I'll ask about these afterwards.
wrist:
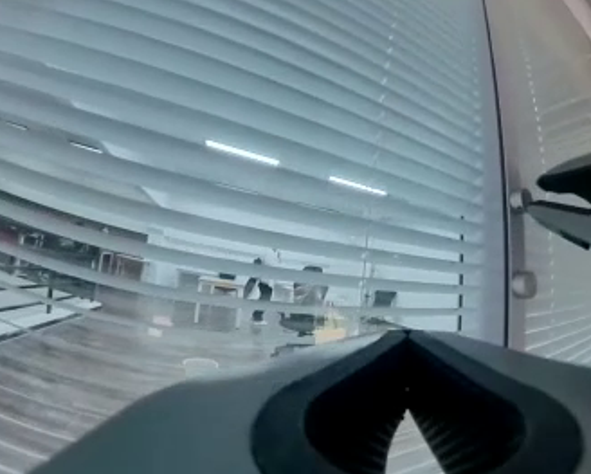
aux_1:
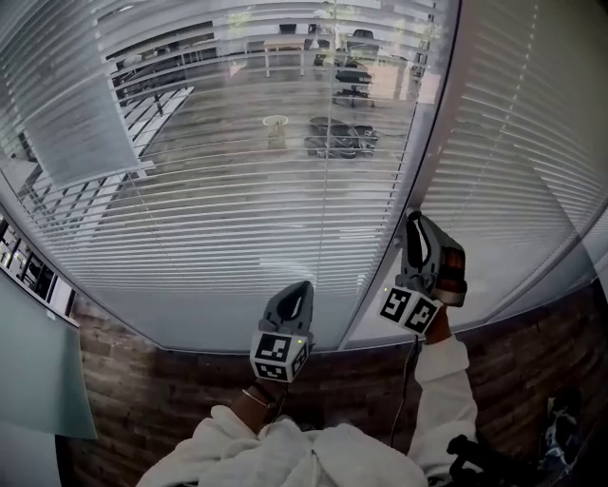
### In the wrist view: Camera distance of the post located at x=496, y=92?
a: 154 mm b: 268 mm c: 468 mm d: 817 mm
b

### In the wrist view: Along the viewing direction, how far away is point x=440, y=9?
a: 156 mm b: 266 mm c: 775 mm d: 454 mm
b

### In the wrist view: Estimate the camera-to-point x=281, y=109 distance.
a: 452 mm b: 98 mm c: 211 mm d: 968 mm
c

